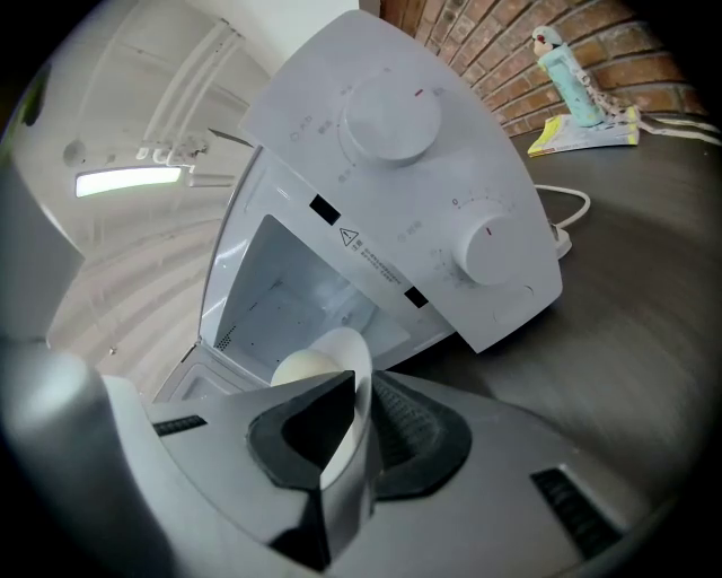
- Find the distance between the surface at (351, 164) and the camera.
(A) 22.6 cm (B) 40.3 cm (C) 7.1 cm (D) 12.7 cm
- C
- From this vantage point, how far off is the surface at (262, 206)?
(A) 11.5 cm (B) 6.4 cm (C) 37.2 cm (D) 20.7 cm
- A
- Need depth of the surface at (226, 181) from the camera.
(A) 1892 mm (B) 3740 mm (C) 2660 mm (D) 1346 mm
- A
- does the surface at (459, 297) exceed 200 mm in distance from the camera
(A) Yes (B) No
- B
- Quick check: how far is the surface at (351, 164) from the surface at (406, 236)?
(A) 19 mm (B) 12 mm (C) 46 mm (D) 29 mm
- C
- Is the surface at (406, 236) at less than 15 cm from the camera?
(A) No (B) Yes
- B
